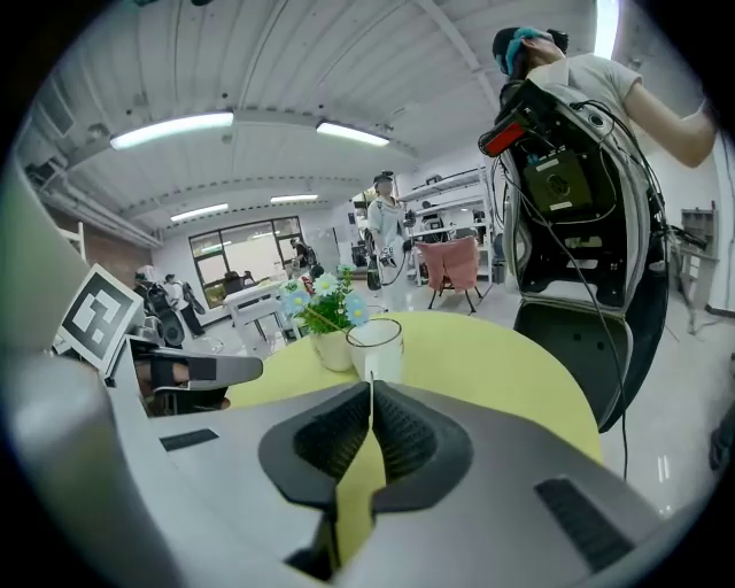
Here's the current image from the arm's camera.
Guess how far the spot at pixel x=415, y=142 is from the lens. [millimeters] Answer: approximately 3002 mm
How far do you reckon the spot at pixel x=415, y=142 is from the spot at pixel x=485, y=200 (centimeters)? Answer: approximately 207.5 cm
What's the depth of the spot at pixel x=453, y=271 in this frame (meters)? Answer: approximately 1.788 m
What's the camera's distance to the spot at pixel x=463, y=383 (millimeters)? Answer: approximately 244 mm
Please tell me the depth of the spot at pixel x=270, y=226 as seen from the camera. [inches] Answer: approximately 199.4 in
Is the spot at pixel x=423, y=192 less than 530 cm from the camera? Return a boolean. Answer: true
